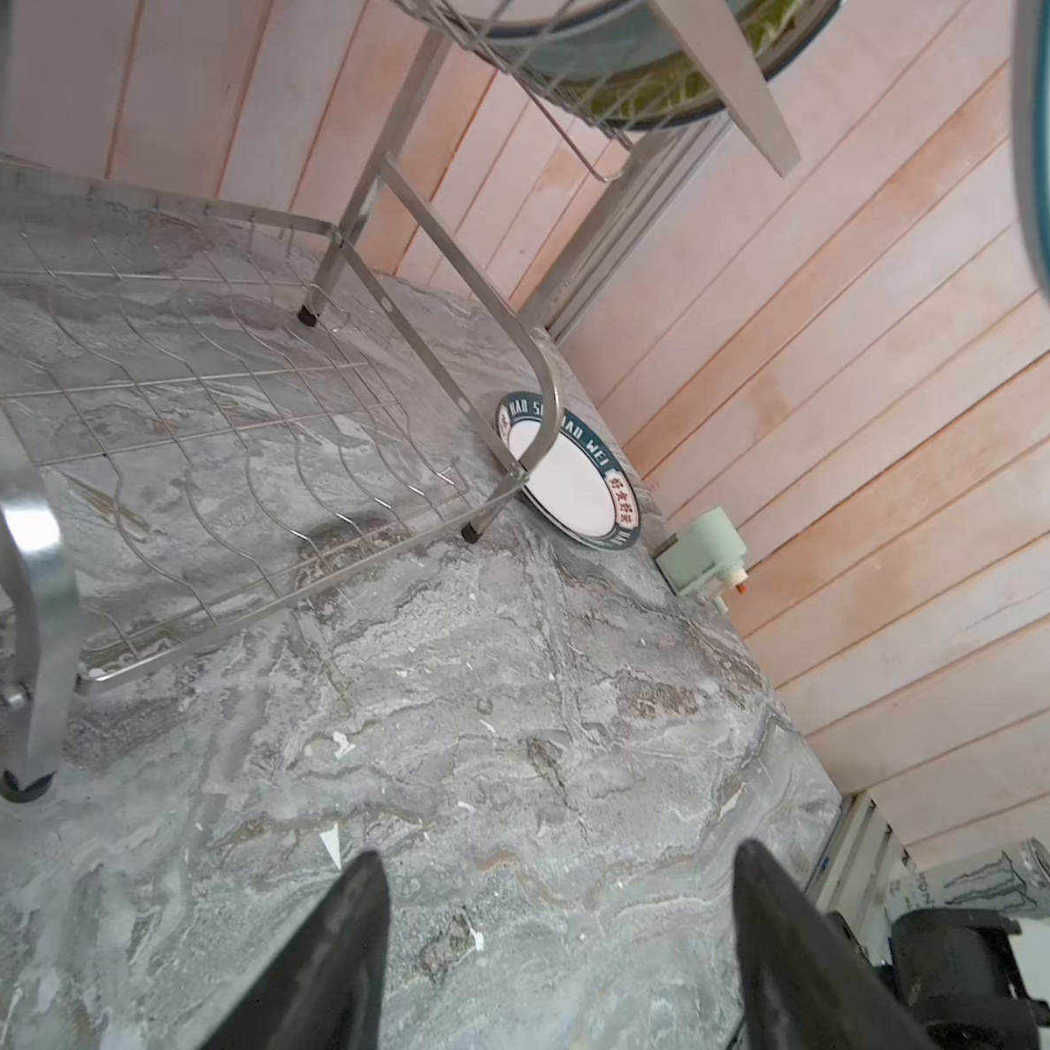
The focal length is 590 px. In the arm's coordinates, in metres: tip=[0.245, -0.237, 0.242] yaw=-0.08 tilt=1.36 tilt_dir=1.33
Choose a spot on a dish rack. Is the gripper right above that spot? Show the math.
Dish rack: at (38, 546)
Spot straight below the gripper: below the picture
Gap right in the picture: about -0.108 m
Gap up in the picture: about 0.084 m
Picture right, in the arm's axes = (cos(yaw), sin(yaw)) = (cos(-0.08), sin(-0.08)) = (0.997, -0.080)
Picture up, in the arm's axes = (-sin(yaw), cos(yaw)) = (0.080, 0.997)
Move = gap right * picture right + gap up * picture up = -0.108 * (0.997, -0.080) + 0.084 * (0.080, 0.997) = (-0.101, 0.092) m
Goal = tip + move = (0.245, -0.237) + (-0.101, 0.092) = (0.144, -0.145) m
Distance to move = sqrt((-0.101)^2 + 0.092^2) = 0.137 m
Lined up (within 0.02 m)? 0.137 >= 0.02, so no
